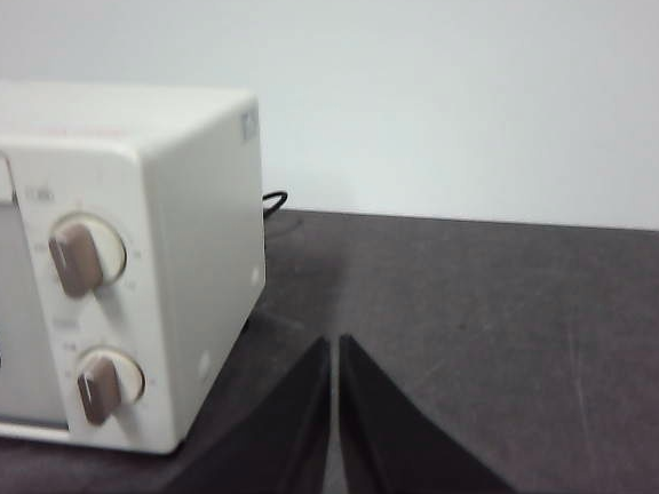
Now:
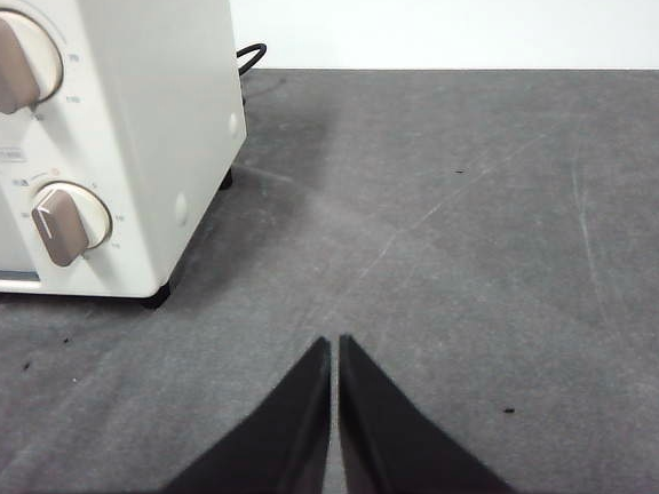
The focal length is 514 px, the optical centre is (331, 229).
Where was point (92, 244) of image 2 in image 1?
[123, 402]
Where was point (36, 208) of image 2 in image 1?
[82, 375]
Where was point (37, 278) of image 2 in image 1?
[66, 428]
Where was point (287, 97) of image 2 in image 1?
[303, 240]
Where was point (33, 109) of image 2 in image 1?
[94, 290]
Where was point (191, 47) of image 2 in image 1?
[227, 222]
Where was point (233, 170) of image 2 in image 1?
[250, 316]
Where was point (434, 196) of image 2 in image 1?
[437, 351]
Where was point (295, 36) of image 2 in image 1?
[314, 183]
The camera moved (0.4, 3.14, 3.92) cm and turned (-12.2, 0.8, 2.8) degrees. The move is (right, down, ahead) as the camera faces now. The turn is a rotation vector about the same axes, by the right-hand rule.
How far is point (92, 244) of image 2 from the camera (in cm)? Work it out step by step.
Same point in image 1: (123, 402)
Lens distortion: small
Corrected for the turn = (123, 402) rotated by (12.2, -0.8, -2.8) degrees = (131, 297)
Parallax in y = 297 - 244 = 53 px
Pixels from centre = 297 - 229 = 68 px
Depth = (focal length * move down - pixels from centre * move ahead) / parallax = (514 * 3.14 - 68 * 3.92) / 53 = (1613.96 - 266.56) / 53 = 1347.4 / 53 = 25.4 cm
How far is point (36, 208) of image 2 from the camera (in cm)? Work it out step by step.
Same point in image 1: (82, 375)
Lens distortion: small
Corrected for the turn = (82, 375) rotated by (12.2, -0.8, -2.8) degrees = (87, 274)
Parallax in y = 274 - 208 = 66 px
Pixels from centre = 274 - 229 = 45 px
Depth = (focal length * move down - pixels from centre * move ahead) / parallax = (514 * 3.14 - 45 * 3.92) / 66 = (1613.96 - 176.4) / 66 = 1437.56 / 66 = 21.8 cm
